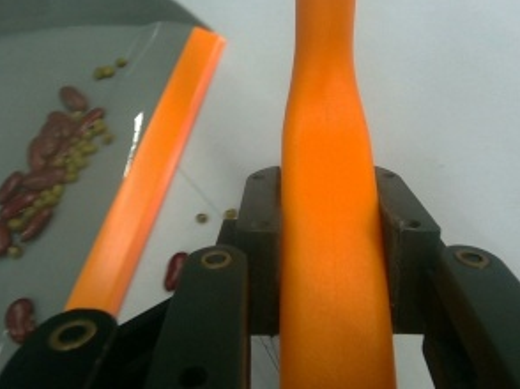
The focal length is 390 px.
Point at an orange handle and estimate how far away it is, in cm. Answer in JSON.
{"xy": [336, 333], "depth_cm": 7.2}
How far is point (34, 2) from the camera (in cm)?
21.3
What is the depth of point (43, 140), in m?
0.176
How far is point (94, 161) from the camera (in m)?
0.172
